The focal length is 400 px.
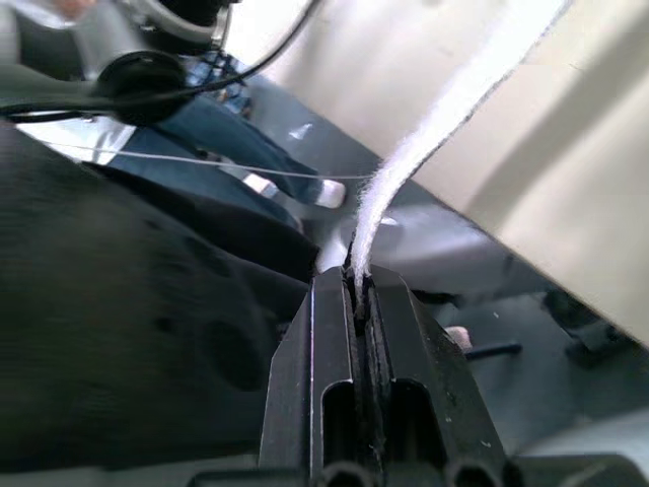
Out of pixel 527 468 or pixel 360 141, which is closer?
pixel 527 468

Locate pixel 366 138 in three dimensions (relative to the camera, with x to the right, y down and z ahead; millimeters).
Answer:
(23, -62, 226)

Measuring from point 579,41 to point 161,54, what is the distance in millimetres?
234

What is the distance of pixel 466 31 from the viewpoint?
19.0cm

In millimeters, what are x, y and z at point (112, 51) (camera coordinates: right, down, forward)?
(-132, -121, 242)

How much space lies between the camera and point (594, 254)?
122 mm

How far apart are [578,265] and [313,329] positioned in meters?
0.099

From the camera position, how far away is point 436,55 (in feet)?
0.661

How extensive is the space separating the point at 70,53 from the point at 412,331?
0.940 ft

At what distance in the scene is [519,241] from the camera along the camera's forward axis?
14.2cm

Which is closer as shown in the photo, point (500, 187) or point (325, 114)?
point (500, 187)

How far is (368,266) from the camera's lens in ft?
0.287

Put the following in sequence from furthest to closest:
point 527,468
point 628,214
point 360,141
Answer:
point 360,141, point 628,214, point 527,468

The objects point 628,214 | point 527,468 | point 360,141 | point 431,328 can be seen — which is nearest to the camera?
point 527,468

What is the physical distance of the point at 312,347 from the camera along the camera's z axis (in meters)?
0.068

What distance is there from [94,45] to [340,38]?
15.9 centimetres

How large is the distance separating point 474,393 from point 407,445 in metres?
0.014

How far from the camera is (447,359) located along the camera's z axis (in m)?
0.068

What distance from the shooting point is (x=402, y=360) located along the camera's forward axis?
0.210 feet

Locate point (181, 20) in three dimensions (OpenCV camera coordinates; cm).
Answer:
(-9.2, -14.3, 24.7)

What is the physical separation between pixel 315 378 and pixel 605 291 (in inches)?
4.01

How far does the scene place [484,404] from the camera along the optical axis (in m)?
0.063

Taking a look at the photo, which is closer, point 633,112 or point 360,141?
point 633,112
